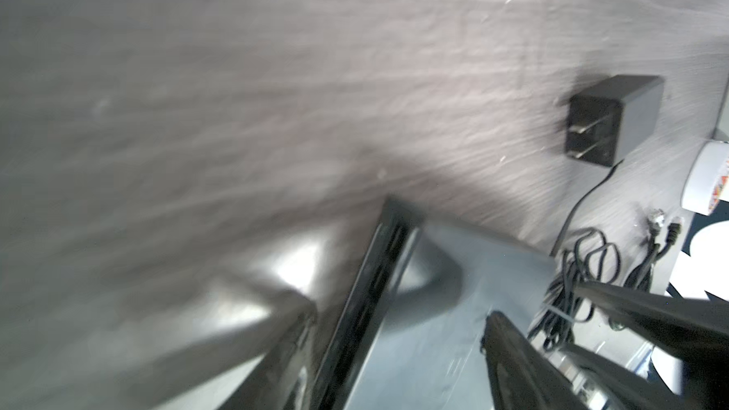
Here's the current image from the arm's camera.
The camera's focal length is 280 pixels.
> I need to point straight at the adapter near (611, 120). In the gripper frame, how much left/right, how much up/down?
Right by 10.9cm, up by 4.8cm.
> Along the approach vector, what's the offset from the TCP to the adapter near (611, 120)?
Around 7.2cm.
